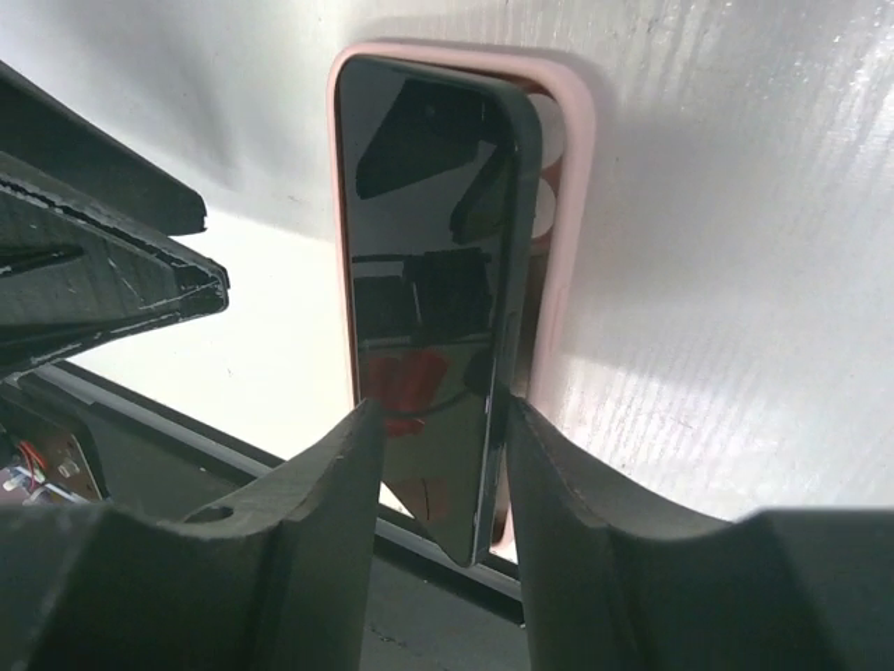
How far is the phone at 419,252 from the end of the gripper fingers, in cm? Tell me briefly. The phone at 419,252 lies roughly 4.2cm from the fingertips.
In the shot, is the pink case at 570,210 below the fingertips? No.
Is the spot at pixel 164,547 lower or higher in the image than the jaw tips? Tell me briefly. The spot at pixel 164,547 is lower in the image.
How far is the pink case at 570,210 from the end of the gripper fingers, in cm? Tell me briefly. The pink case at 570,210 lies roughly 6.2cm from the fingertips.
